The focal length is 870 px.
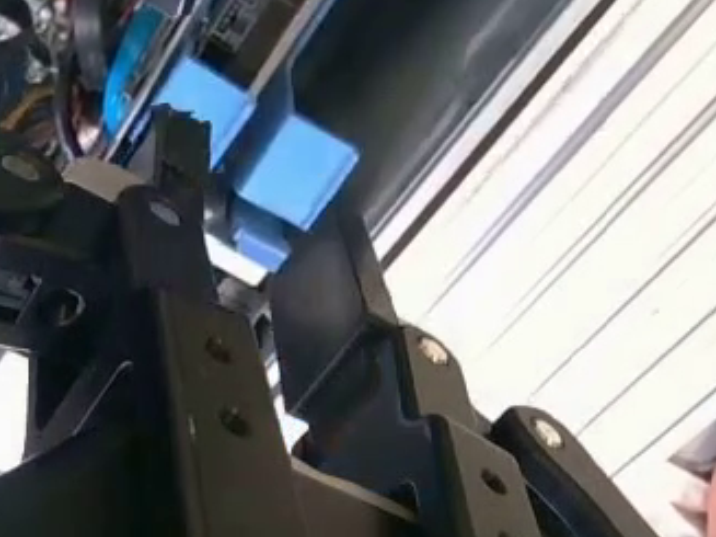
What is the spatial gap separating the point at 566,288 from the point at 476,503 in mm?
364

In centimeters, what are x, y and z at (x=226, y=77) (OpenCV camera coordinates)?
(-3.2, -4.6, 20.6)

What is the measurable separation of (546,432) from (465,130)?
102 mm

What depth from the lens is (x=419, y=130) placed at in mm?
239

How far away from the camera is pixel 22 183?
9.8 centimetres

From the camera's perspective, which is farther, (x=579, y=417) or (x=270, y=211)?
(x=579, y=417)

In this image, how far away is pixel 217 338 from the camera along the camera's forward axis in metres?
0.09

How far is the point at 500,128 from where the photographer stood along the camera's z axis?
21.0 centimetres

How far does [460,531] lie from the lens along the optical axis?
88mm

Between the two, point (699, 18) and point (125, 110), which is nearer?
point (125, 110)

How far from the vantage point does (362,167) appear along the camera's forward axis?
25.4cm

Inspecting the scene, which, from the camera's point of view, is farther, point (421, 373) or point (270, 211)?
point (270, 211)

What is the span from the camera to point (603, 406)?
49.1 cm

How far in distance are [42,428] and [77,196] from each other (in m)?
0.03

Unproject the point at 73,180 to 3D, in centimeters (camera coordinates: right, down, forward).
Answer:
(-3.7, -1.1, 10.9)

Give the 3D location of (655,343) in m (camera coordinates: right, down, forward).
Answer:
(0.149, 0.038, 0.471)

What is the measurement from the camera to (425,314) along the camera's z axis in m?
0.45

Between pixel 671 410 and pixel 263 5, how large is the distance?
1.238 ft

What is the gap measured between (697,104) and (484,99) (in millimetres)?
225

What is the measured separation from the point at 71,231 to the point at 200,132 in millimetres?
47

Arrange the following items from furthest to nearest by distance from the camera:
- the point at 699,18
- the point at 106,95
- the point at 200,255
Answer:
the point at 699,18, the point at 106,95, the point at 200,255

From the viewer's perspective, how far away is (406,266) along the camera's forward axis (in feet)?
1.41

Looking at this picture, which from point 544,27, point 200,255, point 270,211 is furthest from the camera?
point 270,211
